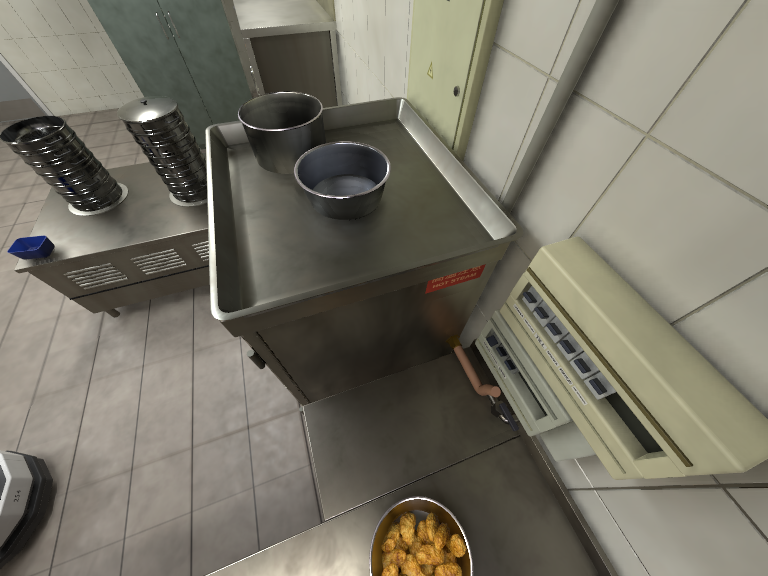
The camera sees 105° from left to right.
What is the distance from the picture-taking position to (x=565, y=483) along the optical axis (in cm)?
75.7

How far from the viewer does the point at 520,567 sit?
2.309 ft

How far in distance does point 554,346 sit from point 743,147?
0.36 meters

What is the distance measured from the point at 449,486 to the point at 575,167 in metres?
0.81

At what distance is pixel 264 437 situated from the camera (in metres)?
1.66

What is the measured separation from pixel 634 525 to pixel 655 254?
0.56 m

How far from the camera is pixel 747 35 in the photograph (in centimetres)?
28.6

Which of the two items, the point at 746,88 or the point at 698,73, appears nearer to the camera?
the point at 746,88

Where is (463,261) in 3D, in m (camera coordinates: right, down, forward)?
(0.171, -0.057, 0.632)

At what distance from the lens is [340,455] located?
32.80 inches

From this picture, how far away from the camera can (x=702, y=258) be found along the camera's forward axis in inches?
14.41

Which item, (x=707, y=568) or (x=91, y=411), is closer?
(x=707, y=568)

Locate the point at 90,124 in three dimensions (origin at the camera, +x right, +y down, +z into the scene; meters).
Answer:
(-3.625, -2.020, 3.627)

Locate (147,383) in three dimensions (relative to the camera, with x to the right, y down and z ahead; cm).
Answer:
(-147.2, 59.4, 182.8)

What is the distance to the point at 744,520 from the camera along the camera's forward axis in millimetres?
401

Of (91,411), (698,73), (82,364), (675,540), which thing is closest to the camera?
(698,73)

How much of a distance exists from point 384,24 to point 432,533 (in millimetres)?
1537

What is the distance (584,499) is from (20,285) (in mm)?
3632

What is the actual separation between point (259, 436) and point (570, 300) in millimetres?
1764

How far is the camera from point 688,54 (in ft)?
1.08

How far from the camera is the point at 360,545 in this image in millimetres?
723

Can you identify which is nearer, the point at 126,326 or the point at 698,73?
the point at 698,73

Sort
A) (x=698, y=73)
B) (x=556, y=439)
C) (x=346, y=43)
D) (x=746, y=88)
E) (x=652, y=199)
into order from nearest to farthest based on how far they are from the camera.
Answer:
(x=746, y=88) → (x=698, y=73) → (x=652, y=199) → (x=556, y=439) → (x=346, y=43)
